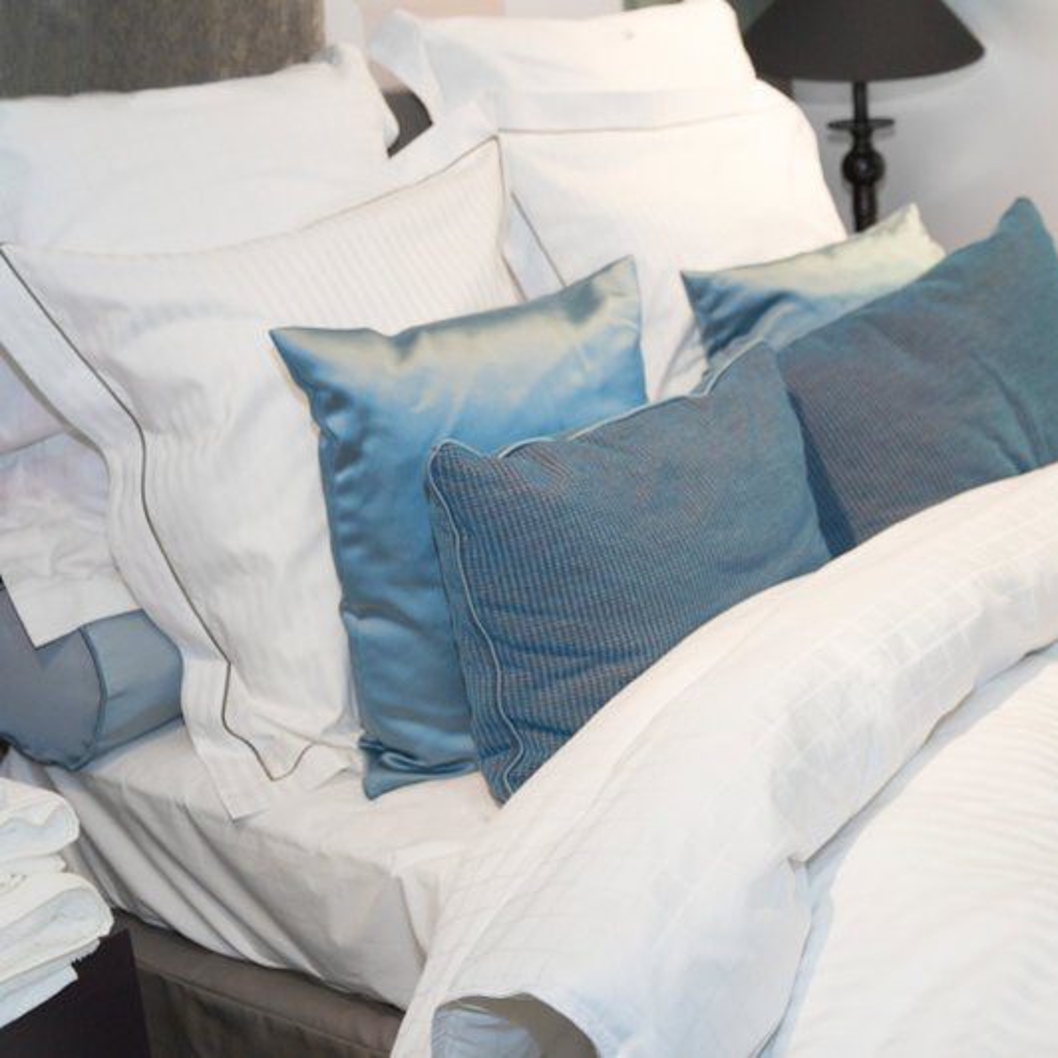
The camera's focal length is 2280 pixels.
Tell me the distance between the light blue sheen pillow located at (390, 482) and the large white pillow located at (669, 193). Answer in a sentence. The real-world distance between the light blue sheen pillow located at (390, 482) and the large white pillow located at (669, 193) is approximately 0.77 meters.
Tell me the distance between pixel (796, 174) and pixel (396, 223). Answer in a sentence. The real-world distance between pixel (796, 174) and pixel (396, 223) is approximately 0.77 meters.
Tell me the distance between pixel (675, 752) and pixel (88, 225). Answer in a sentence. The real-world distance between pixel (675, 752) and pixel (88, 225) is approximately 0.93 meters.
